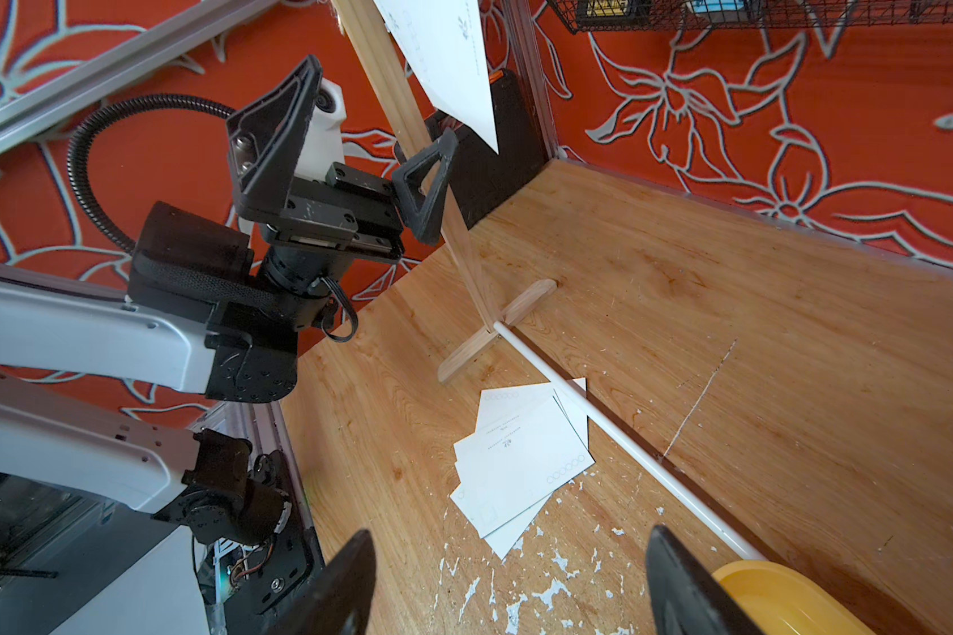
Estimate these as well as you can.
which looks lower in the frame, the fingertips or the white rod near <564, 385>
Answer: The fingertips are lower in the frame.
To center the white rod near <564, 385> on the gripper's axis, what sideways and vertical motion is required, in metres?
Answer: You'd move 0.059 m right and 0.174 m down.
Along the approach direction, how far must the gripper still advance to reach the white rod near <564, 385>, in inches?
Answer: I'd say 12.8 in.
